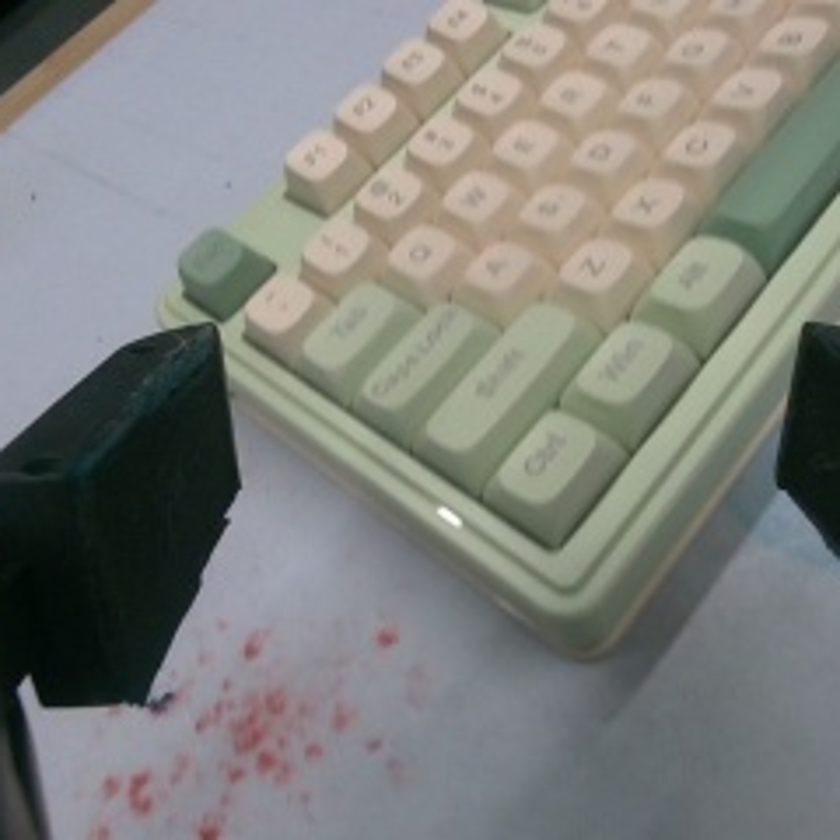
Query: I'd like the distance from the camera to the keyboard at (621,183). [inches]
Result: 6.6
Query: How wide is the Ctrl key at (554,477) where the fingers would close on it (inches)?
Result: 0.6
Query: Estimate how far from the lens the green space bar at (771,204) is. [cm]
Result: 15.0
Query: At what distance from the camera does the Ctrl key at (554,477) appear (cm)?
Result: 13.3
